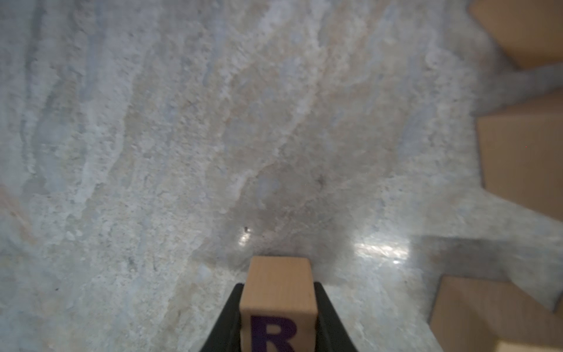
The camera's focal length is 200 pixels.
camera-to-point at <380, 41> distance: 0.072 meters
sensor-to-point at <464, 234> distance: 0.086 meters
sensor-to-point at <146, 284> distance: 0.121 meters
